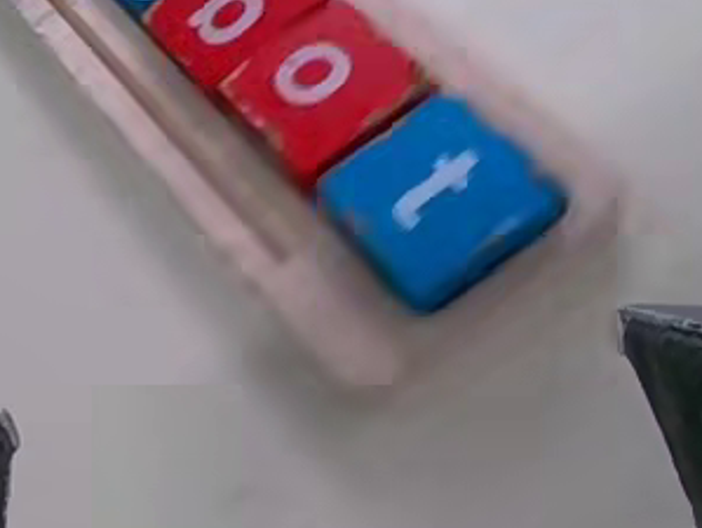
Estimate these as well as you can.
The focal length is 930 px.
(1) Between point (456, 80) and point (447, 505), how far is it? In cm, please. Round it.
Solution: Approximately 8 centimeters
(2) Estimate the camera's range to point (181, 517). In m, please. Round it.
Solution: Approximately 0.15 meters
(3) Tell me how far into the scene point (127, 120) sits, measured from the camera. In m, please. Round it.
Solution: Approximately 0.19 meters
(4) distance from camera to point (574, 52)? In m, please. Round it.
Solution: Approximately 0.19 meters
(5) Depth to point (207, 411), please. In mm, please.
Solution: Approximately 160 millimeters
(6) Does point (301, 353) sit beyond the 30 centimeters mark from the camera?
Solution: Nope
